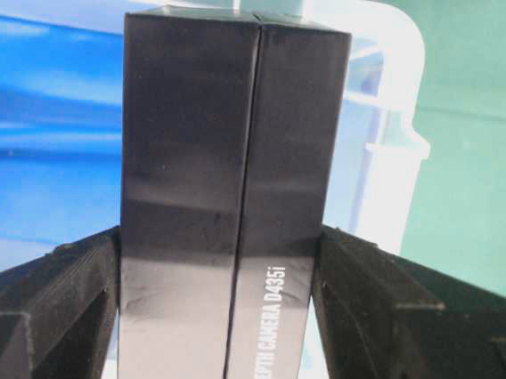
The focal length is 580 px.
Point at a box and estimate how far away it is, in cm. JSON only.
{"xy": [226, 205], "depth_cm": 14.2}
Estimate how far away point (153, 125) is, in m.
0.134
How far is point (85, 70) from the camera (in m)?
0.388
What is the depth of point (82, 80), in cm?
39.0
